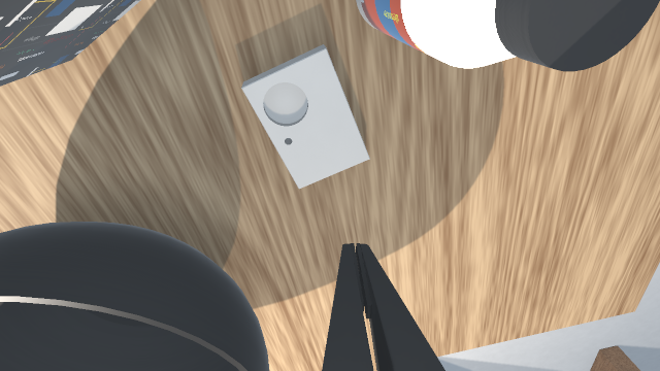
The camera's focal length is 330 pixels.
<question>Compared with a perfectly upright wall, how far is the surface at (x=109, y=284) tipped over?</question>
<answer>1 degree</answer>
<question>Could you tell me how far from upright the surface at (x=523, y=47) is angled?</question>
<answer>0 degrees</answer>
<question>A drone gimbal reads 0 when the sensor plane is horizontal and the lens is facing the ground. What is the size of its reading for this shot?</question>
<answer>32 degrees</answer>
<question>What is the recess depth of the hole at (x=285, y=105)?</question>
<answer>0.4 centimetres</answer>
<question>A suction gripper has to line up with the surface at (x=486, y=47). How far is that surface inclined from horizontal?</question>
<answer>70 degrees</answer>
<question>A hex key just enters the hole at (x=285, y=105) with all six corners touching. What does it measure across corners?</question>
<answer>2.8 centimetres</answer>
